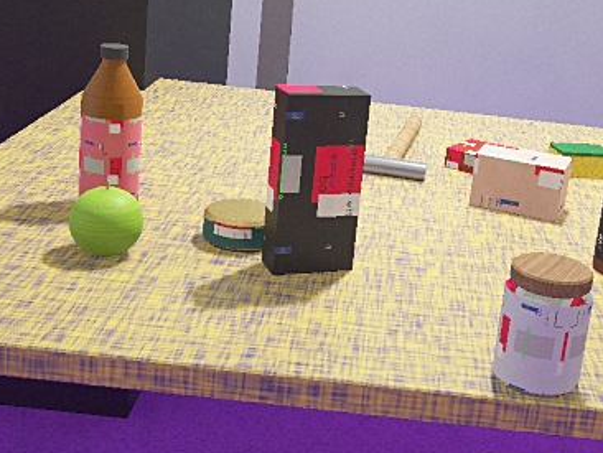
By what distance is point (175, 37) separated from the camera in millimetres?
1995

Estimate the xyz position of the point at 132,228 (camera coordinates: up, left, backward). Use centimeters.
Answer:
(-0.1, 16.8, -105.5)

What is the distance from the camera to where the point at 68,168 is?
1.343 metres

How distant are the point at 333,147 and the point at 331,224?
3.29 inches

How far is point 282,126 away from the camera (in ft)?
3.339

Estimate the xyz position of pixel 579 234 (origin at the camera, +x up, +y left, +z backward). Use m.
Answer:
(-0.011, -0.346, -1.265)

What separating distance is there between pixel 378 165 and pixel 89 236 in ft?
1.644

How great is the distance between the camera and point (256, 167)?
4.665ft

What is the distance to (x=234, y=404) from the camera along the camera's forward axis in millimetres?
2091

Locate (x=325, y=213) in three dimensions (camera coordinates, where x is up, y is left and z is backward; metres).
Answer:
(0.014, -0.025, -1.058)

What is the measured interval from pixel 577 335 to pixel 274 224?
343 millimetres

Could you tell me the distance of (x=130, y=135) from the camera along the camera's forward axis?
116.5cm

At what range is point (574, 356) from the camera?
847 mm

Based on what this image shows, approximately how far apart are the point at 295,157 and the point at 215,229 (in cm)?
14.3

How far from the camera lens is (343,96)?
101.9 cm

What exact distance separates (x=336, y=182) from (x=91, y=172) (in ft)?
0.969

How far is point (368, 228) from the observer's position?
4.015 feet
